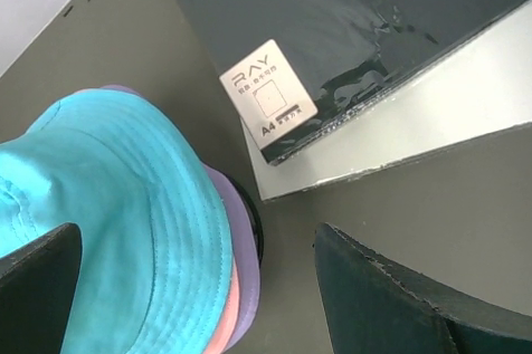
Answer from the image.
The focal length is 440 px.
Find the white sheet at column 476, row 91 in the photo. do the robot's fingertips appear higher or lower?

Lower.

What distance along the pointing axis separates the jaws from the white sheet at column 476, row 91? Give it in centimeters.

Around 16.7 centimeters.

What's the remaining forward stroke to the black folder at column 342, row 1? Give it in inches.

Around 10.1 inches.

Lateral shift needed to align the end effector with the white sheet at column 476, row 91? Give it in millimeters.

Right 200 millimeters.

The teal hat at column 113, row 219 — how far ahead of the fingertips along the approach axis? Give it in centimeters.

Around 6.6 centimeters.

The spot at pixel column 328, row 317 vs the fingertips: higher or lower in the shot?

Lower.

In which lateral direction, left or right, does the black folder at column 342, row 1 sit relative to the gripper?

Right.

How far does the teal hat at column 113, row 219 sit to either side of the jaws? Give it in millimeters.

Left 52 millimeters.

